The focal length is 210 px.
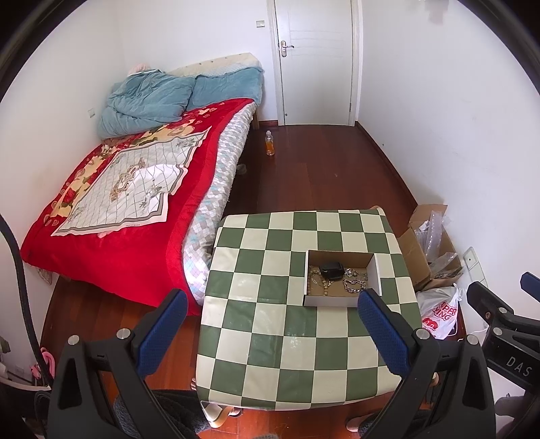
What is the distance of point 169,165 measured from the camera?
82.4 cm

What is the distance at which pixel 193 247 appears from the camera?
1.942 feet

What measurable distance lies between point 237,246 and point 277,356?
0.33 meters

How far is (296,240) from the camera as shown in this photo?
0.60m

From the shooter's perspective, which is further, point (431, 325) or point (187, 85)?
point (187, 85)

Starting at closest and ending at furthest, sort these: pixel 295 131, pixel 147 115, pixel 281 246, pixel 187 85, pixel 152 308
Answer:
1. pixel 281 246
2. pixel 152 308
3. pixel 147 115
4. pixel 187 85
5. pixel 295 131

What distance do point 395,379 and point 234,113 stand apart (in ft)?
5.41

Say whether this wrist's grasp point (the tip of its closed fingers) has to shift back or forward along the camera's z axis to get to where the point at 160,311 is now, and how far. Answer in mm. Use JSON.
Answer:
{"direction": "back", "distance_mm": 50}

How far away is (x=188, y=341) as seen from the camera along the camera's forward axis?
2.681ft

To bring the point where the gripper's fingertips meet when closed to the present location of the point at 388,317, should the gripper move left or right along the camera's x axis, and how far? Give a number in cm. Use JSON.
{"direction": "right", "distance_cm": 5.2}

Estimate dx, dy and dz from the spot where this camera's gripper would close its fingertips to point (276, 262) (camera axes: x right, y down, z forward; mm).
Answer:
(15, 56, 428)

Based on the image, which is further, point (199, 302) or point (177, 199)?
point (177, 199)

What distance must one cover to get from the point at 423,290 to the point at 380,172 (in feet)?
3.62

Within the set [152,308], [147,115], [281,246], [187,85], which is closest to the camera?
[281,246]

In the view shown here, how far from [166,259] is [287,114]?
2.18m

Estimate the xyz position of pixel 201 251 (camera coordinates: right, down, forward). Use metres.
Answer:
(-0.211, 0.067, 0.600)

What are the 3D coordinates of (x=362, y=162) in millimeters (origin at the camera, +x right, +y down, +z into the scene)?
(798, -580, 1622)

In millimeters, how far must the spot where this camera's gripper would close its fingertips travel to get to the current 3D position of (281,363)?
365

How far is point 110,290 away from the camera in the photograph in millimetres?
710

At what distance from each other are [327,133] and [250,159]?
3.073ft

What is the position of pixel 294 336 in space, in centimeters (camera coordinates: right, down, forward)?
(5.3, 24.5, 42.4)

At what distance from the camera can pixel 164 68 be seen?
1.54m

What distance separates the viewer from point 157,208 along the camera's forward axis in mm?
643

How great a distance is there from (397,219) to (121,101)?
2537mm

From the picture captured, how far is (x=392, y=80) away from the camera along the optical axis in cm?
111.4

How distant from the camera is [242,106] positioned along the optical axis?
4.775 ft

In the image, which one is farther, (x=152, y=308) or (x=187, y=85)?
(x=187, y=85)
